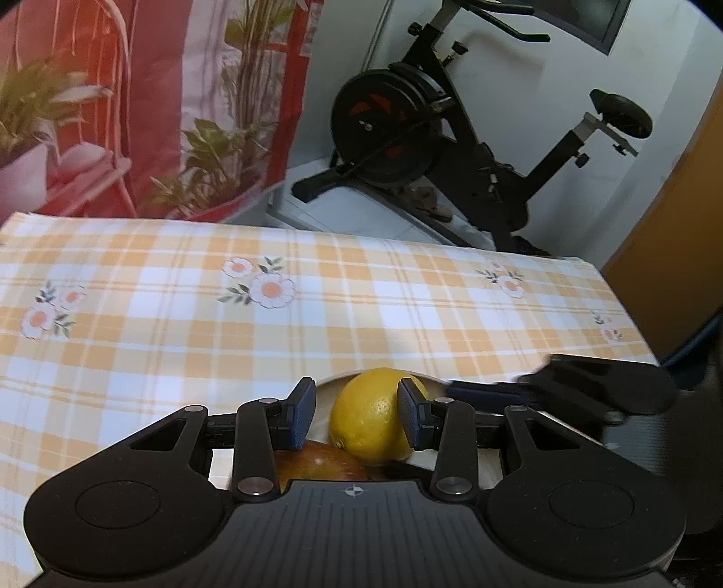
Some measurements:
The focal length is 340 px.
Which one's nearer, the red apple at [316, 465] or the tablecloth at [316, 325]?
The red apple, I think.
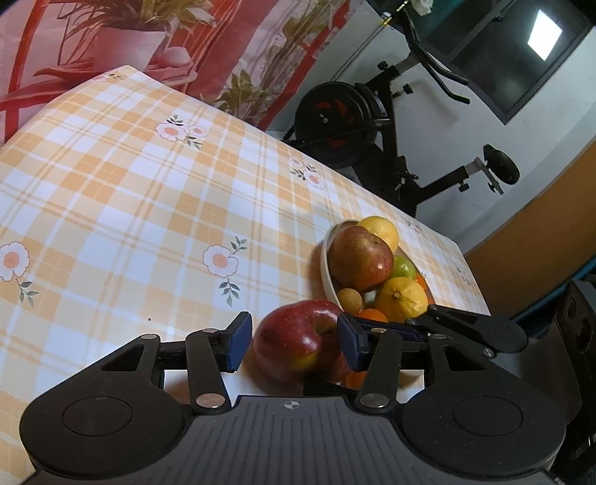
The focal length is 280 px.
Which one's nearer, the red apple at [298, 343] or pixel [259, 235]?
The red apple at [298, 343], I think.
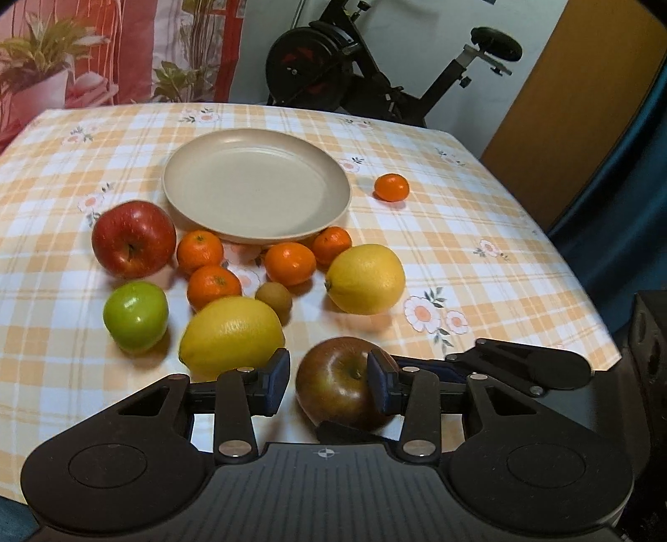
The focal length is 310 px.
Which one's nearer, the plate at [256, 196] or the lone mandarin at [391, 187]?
The plate, I think.
